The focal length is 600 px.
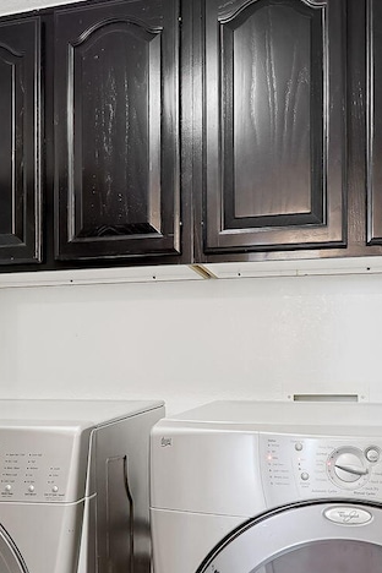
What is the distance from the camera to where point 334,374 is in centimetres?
193

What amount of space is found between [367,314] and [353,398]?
27cm

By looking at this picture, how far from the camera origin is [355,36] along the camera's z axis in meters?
1.71

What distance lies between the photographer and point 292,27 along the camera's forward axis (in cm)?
176

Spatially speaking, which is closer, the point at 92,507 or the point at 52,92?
the point at 92,507

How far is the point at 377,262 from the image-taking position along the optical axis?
178 centimetres

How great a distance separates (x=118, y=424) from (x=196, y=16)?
119 cm

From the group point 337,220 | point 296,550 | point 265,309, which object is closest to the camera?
point 296,550

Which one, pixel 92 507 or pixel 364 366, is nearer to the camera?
pixel 92 507

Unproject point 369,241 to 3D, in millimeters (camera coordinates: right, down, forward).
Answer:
(478, -113, 1654)

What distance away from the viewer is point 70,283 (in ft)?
7.18

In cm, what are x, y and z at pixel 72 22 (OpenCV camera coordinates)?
(-36, -80, 194)

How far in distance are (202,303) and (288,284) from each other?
0.30 metres

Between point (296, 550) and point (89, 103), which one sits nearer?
point (296, 550)

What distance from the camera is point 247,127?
5.78 ft

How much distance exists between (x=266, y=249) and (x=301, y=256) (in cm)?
10

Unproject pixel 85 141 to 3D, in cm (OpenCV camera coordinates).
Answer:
(-33, -43, 189)

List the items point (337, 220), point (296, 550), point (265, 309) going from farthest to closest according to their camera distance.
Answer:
point (265, 309), point (337, 220), point (296, 550)

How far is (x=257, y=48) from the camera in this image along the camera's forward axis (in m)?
1.78

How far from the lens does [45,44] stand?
196 cm

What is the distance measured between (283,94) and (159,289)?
2.48 feet

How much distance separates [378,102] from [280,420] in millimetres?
916

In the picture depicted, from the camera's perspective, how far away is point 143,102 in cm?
185
